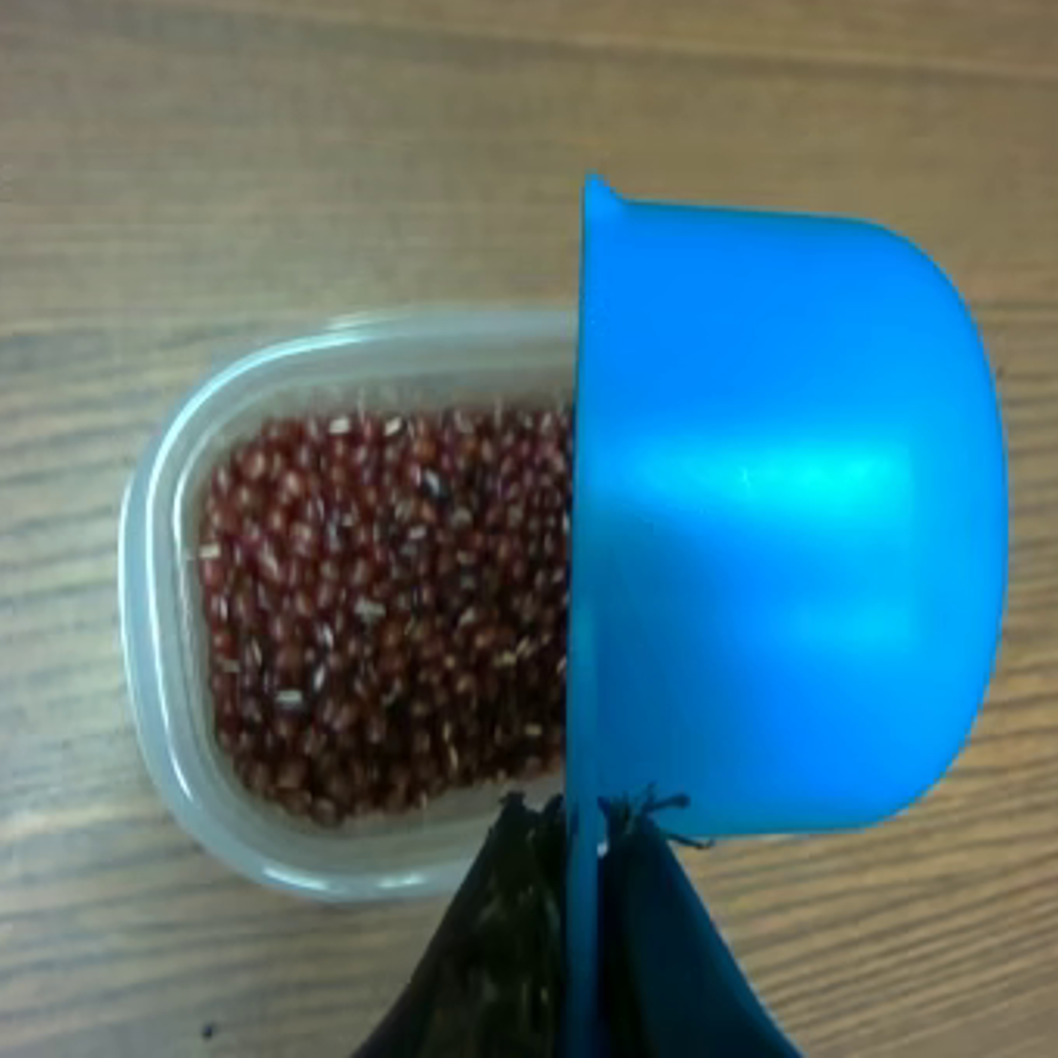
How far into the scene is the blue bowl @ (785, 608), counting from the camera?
9.5 centimetres.
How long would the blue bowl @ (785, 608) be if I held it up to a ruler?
6.5 centimetres.
